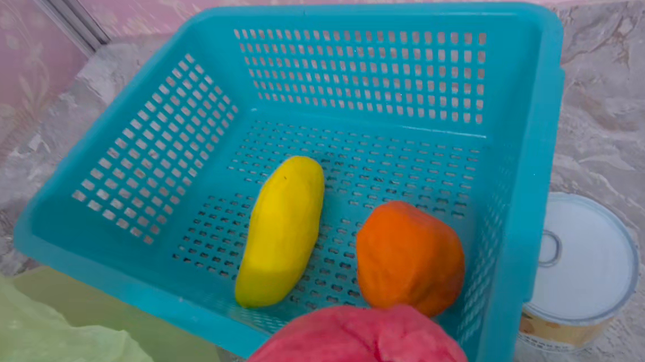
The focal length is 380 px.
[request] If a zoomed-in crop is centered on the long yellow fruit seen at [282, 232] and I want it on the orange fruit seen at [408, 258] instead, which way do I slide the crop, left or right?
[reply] right
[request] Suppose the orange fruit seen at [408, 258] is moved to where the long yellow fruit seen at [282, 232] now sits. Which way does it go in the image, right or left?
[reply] left
